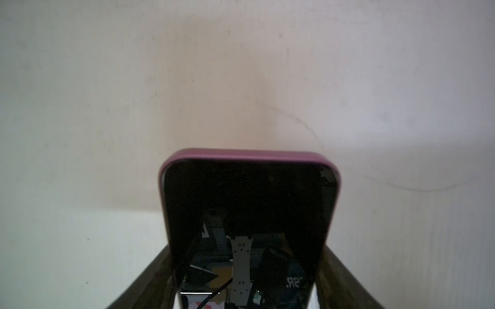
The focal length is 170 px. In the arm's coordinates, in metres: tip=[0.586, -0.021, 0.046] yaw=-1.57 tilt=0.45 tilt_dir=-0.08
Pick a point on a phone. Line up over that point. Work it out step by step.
Phone: at (246, 267)
Spot straight below the gripper: (247, 250)
Offset right in the picture: about 0.000 m
Offset up in the picture: about -0.001 m
Picture right, in the arm's axes = (cos(yaw), sin(yaw)) = (cos(-1.57), sin(-1.57)) = (0.001, -1.000)
Picture up, in the arm's axes = (-sin(yaw), cos(yaw)) = (1.000, 0.001)
Move = offset right * picture right + offset up * picture up = 0.000 * (0.001, -1.000) + (-0.001) * (1.000, 0.001) = (-0.001, 0.000) m
Goal = tip + move = (0.586, -0.021) + (-0.001, 0.000) = (0.585, -0.021) m
Distance to move = sqrt((-0.001)^2 + 0.000^2) = 0.001 m
Lined up before the move (within 0.02 m)? 0.001 < 0.02, so yes
